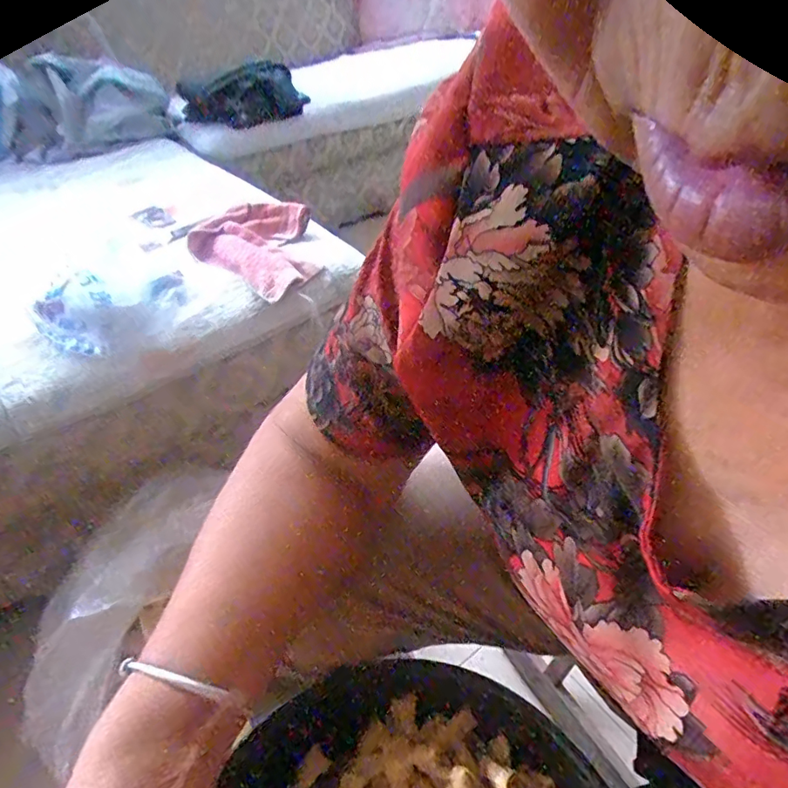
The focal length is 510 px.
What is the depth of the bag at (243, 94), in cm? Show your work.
Opposite edges: (184, 118), (295, 86)
Physical size ~ 32.7 cm
Apparent size = sqrt((295 - 184)**2 + (118 - 86)**2) = 116 px
Distance from the camera = focal length * physical size / apparent size = 510 * 32.7 / 116 = 143.8 cm
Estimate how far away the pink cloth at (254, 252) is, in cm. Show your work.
Opposite edges: (187, 235), (302, 235)
Physical size ~ 18.3 cm
Apparent size = 302 - 187 = 115 px
Distance from the camera = focal length * physical size / apparent size = 510 * 18.3 / 115 = 81.2 cm
